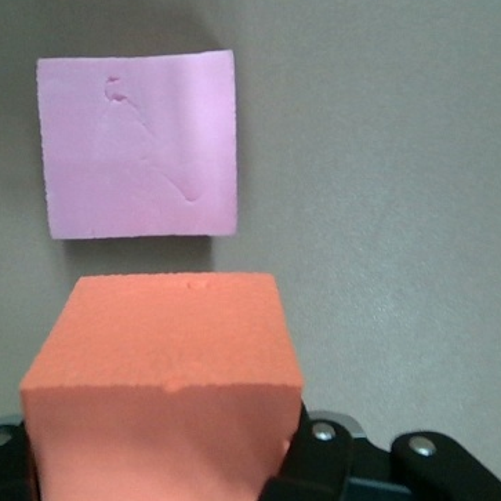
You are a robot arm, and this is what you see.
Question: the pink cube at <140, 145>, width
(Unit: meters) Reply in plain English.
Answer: From the image, the width of the pink cube at <140, 145> is estimated at 0.065 m.

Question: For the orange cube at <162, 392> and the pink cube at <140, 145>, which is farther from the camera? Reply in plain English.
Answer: Between the pink cube at <140, 145> and the orange cube at <162, 392>, the one that lies farther from the camera is the pink cube.

